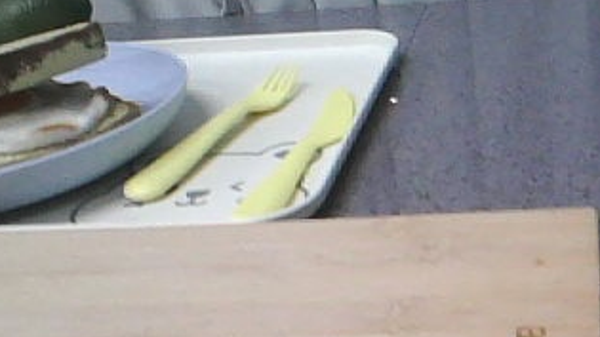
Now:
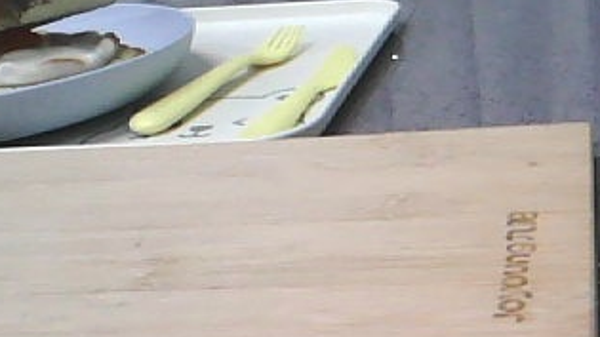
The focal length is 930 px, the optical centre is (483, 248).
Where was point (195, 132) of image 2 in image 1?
[192, 199]
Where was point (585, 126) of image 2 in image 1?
[591, 212]
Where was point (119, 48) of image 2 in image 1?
[111, 104]
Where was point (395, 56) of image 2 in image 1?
[394, 99]
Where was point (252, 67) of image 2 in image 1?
[249, 115]
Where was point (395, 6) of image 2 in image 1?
[393, 41]
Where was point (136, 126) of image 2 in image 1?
[131, 193]
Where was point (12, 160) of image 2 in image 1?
[5, 242]
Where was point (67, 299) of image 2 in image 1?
out of view
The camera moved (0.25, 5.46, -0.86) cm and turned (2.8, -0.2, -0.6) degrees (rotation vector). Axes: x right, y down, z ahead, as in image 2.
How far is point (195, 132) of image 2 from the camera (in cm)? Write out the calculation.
Same point in image 1: (192, 199)
Lens distortion: small
Corrected for the turn = (192, 199) rotated by (-2.8, 0.2, 0.6) degrees = (196, 242)
Parallax in y = 242 - 132 = 110 px
Pixels from centre = 242 - 248 = -6 px
Depth = (focal length * move down - pixels from centre * move ahead) / parallax = (930 * 5.46 - (-6) * (-0.86)) / 110 = (5077.8 - 5.16) / 110 = 5072.64 / 110 = 46.1 cm
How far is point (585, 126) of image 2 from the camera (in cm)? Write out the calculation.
Same point in image 1: (591, 212)
Lens distortion: small
Corrected for the turn = (591, 212) rotated by (-2.8, 0.2, 0.6) degrees = (594, 259)
Parallax in y = 259 - 126 = 133 px
Pixels from centre = 259 - 248 = 11 px
Depth = (focal length * move down - pixels from centre * move ahead) / parallax = (930 * 5.46 - 11 * (-0.86)) / 133 = (5077.8 - (-9.46)) / 133 = 5087.26 / 133 = 38.3 cm
